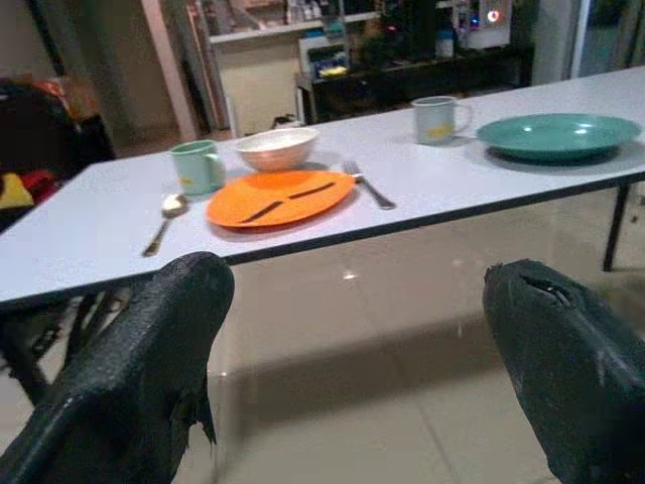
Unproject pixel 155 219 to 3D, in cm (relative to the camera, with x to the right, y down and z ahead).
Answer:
(-25.7, -3.7, 61.8)

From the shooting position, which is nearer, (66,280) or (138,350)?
(138,350)

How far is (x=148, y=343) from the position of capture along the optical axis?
6.4cm

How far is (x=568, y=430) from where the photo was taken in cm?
7.0

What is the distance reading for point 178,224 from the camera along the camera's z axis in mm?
586

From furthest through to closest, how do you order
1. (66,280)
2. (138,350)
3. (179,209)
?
(179,209)
(66,280)
(138,350)

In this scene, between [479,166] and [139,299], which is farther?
[479,166]

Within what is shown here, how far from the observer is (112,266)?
50.2 cm

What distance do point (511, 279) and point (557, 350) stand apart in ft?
0.068

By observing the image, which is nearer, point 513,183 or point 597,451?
point 597,451

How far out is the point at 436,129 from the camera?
742 millimetres

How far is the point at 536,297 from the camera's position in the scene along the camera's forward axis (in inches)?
3.12

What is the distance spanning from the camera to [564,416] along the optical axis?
7.1 cm

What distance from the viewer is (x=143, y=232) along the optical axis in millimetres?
579

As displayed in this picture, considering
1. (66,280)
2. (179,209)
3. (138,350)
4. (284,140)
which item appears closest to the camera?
(138,350)

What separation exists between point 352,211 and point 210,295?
465 millimetres

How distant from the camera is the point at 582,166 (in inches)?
22.24

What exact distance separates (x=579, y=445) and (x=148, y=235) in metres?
0.580

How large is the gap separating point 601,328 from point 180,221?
0.590m

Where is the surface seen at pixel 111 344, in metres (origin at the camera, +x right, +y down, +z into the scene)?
(-0.033, 0.015, 0.063)

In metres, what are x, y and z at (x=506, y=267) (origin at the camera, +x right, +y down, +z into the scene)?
(0.041, 0.005, 0.095)

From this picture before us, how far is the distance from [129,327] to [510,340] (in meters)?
0.074

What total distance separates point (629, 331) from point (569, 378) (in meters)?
0.012
